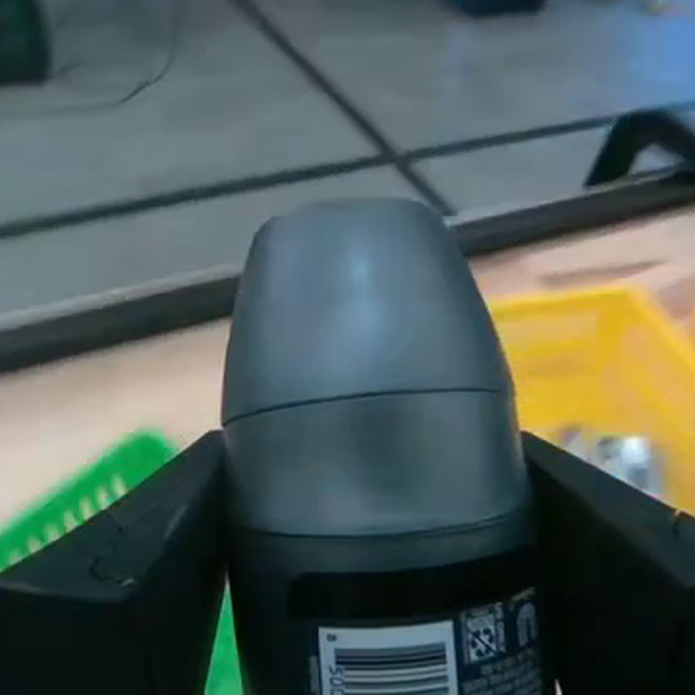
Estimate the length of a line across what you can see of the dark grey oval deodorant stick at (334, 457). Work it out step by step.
Physical span ≈ 4.2 cm
Edge pixels: (226, 468), (520, 439)
Span in pixels = √((520 - 226)² + (468 - 439)²) = 295 px
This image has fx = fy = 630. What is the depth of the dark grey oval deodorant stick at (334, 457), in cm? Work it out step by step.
Depth = focal length · physical span / span in pixels = 630 · 4.2 / 295 = 9.0 cm
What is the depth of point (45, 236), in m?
1.75
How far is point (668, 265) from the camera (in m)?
0.45
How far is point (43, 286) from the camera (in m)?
1.59
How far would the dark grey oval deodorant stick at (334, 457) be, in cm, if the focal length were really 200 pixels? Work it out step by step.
Depth = focal length · physical span / span in pixels = 200 · 4.2 / 295 = 2.8 cm
